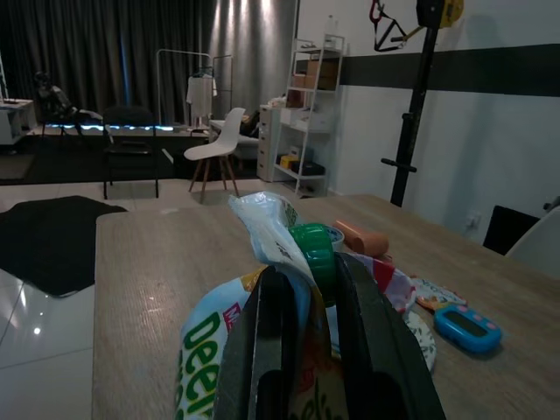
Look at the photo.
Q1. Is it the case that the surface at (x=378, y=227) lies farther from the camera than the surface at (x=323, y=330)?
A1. Yes.

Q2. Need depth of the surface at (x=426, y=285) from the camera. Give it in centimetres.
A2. It's roughly 52.2 cm from the lens.

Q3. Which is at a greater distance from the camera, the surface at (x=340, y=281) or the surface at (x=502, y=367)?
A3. Looks like the surface at (x=502, y=367).

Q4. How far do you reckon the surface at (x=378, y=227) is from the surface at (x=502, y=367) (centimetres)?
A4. approx 38.2 cm

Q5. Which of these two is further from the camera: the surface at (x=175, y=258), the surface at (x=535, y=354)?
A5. the surface at (x=175, y=258)

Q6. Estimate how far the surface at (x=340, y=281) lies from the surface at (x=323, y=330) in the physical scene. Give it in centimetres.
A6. Around 1.4 cm, point to point.

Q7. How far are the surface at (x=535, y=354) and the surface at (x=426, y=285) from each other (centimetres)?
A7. Looks like 14.9 cm.

